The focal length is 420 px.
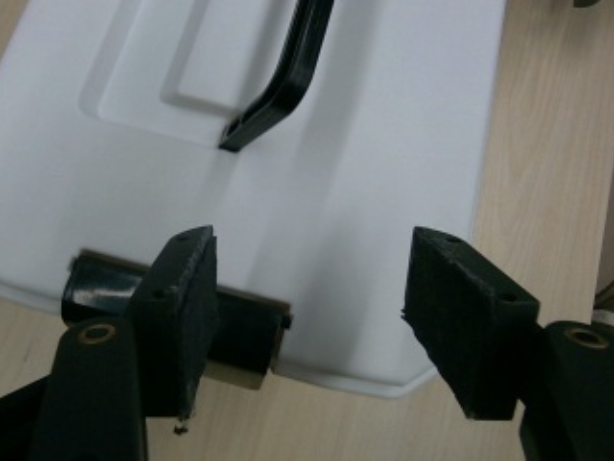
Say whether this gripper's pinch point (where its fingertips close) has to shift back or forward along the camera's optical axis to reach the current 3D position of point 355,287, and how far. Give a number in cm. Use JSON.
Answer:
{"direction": "forward", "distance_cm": 2.3}

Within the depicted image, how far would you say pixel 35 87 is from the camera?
0.142 metres

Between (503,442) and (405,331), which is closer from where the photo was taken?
(405,331)

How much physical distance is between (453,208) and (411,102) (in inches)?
1.68

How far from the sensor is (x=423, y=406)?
0.881 feet

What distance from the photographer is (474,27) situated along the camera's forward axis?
16.8 centimetres

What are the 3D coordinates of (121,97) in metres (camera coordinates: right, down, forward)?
(-0.068, -0.049, 0.149)

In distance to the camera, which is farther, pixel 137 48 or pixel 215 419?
pixel 215 419

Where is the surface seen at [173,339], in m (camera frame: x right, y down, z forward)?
(-0.022, 0.018, 0.068)

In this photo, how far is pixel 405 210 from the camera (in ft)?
0.480

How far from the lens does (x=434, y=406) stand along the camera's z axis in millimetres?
269

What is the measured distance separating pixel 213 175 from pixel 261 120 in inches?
1.22

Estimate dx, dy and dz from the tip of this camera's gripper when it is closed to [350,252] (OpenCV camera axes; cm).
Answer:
(1.3, 0.0, 2.6)

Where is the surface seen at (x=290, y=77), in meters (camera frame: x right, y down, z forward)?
(-0.004, -0.039, 0.107)

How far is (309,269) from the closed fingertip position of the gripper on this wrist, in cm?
2.3

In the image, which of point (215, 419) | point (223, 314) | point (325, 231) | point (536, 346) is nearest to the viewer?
point (536, 346)

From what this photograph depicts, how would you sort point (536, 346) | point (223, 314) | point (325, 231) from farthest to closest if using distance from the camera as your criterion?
point (325, 231), point (223, 314), point (536, 346)

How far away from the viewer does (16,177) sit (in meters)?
0.134

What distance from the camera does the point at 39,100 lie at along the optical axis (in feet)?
0.462

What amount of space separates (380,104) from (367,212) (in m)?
0.041

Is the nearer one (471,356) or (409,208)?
(471,356)

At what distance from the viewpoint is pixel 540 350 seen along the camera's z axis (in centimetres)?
7.0

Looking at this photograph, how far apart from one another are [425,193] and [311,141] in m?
0.043

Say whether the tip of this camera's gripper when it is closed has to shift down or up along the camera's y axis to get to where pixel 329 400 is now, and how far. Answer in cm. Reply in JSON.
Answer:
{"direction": "down", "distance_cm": 9.9}

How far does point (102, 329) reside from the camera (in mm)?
64

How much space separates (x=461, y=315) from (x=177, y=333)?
5.2cm

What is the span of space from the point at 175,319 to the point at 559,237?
0.311 m
